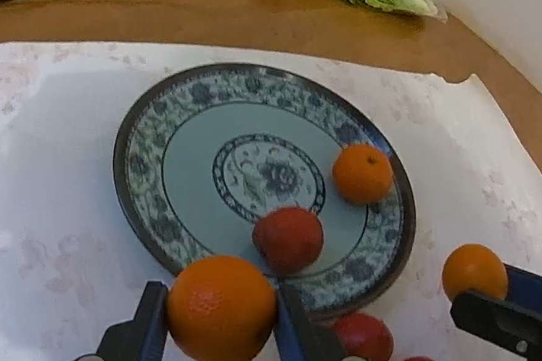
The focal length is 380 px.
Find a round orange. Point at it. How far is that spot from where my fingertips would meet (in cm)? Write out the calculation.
Where the fingertips would meet: pixel (215, 296), depth ~ 13.1 cm
Round orange: pixel (361, 169), depth ~ 19.7 cm
Ahead = object depth - fingertip depth = 19.7 - 13.1 = 6.6 cm
Right of the fingertips ~ 8.0 cm
Down from the fingertips ~ -5.0 cm
Straight-line distance = sqrt(ahead**2 + right**2 + down**2) = sqrt(6.6**2 + 8.0**2 + (-5.0)**2) = 11.5 cm
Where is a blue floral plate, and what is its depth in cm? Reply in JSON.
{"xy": [217, 146], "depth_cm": 22.1}
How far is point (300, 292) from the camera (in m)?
0.17
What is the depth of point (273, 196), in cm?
20.9
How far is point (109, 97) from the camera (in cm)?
24.1
